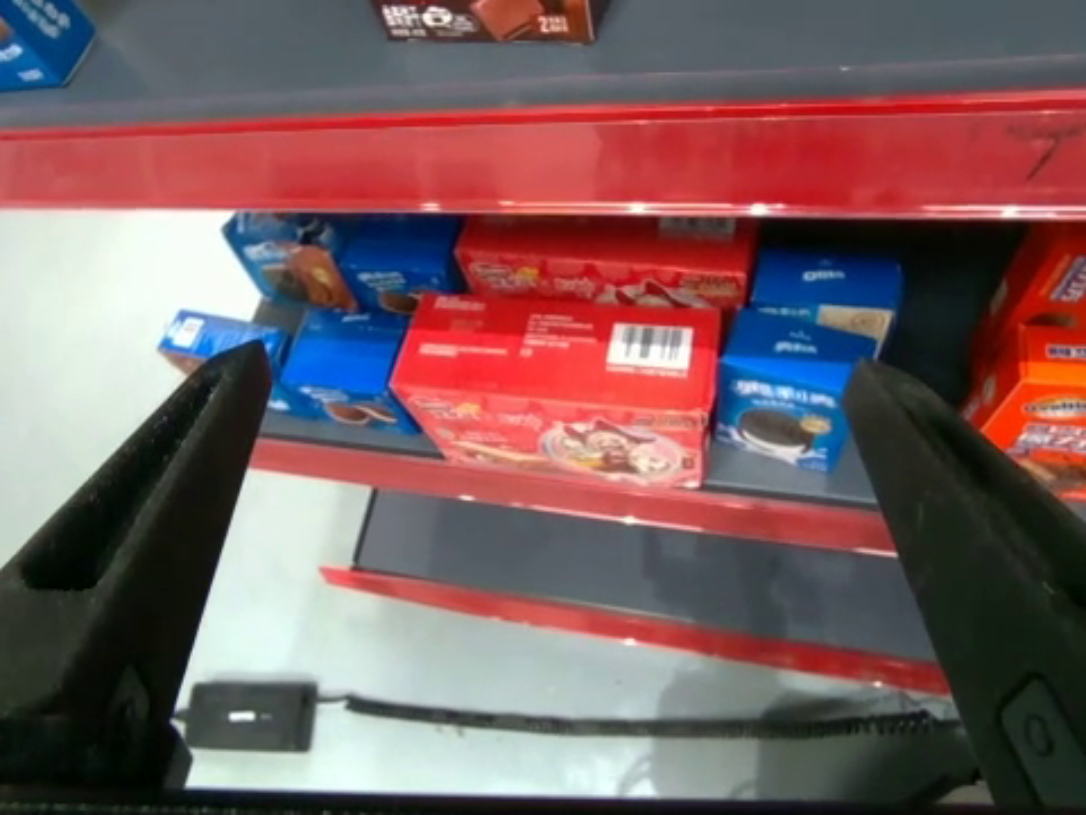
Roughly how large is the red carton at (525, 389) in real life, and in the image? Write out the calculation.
Real size ≈ 23.7 cm
Endpoints: (392, 383), (711, 398)
Size in the image = √((711 − 392)² + (398 − 383)²) = 319 px
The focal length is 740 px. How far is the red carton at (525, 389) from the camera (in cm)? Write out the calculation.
Depth = focal length × real size / size in the image = 740 × 23.7 / 319 = 55.0 cm
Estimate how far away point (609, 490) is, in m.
0.651
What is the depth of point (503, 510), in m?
1.112
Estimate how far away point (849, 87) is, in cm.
24.1
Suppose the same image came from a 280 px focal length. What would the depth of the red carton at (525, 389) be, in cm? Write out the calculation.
Depth = focal length × real size / size in the image = 280 × 23.7 / 319 = 20.8 cm
